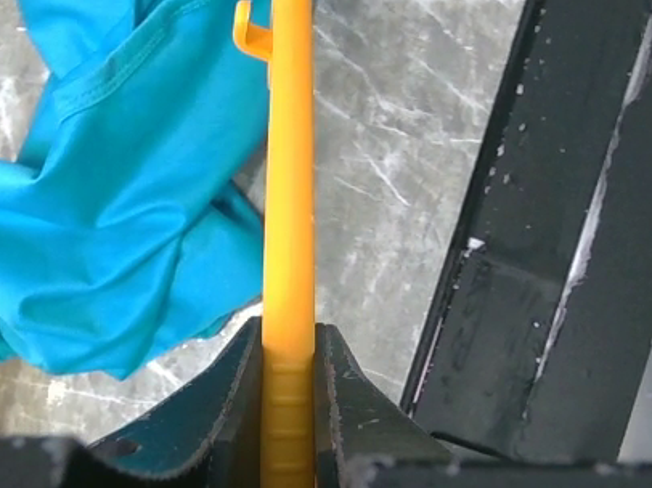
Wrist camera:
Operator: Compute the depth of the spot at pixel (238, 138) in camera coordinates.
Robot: Along the camera's viewing axis, the spot at pixel (238, 138) is 36.1 cm out.
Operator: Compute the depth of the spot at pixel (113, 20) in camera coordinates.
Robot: Along the camera's viewing axis, the spot at pixel (113, 20) is 35.5 cm out.
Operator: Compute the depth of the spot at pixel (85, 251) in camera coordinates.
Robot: Along the camera's viewing axis, the spot at pixel (85, 251) is 34.7 cm out.
